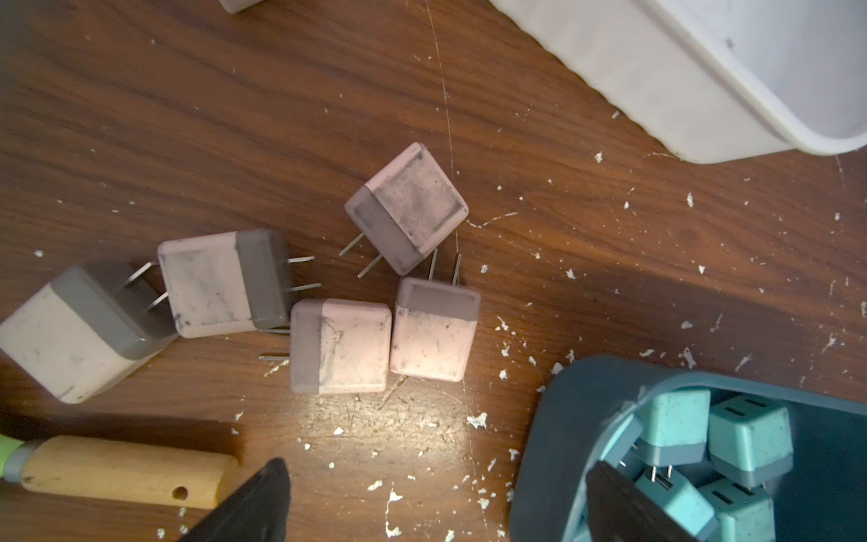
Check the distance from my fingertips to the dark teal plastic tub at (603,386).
10.0 centimeters
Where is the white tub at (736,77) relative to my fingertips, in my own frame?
right 11.3 centimeters / up 10.2 centimeters / forward 7.2 centimeters
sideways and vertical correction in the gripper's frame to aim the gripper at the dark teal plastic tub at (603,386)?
right 8.4 centimeters / down 2.1 centimeters
